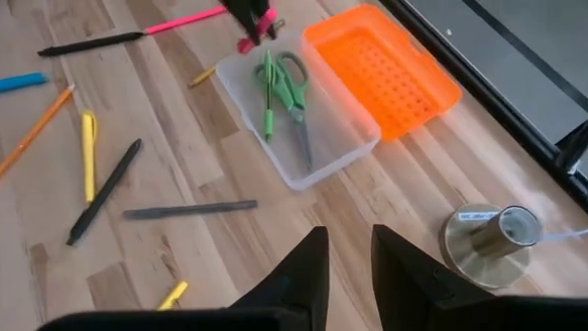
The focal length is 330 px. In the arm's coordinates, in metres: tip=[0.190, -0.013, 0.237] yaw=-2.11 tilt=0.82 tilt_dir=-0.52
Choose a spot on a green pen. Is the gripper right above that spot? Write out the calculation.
Green pen: pixel (267, 96)
Spot straight below the gripper: (329, 310)
Error right in the picture ≈ -0.080 m
Error up in the picture ≈ 0.264 m
Picture right, in the arm's axes = (cos(yaw), sin(yaw)) = (cos(-2.11), sin(-2.11)) = (-0.513, -0.858)
Picture up, in the arm's axes = (-sin(yaw), cos(yaw)) = (0.858, -0.513)
Move = error right × picture right + error up × picture up = -0.080 × (-0.513, -0.858) + 0.264 × (0.858, -0.513) = (0.268, -0.067) m
Goal = tip + move = (0.190, -0.013) + (0.268, -0.067) = (0.458, -0.080) m
Length of the move = √(0.268² + (-0.067)²) = 0.276 m
Lined up (within 0.02 m)? 0.276 ≥ 0.02, so no
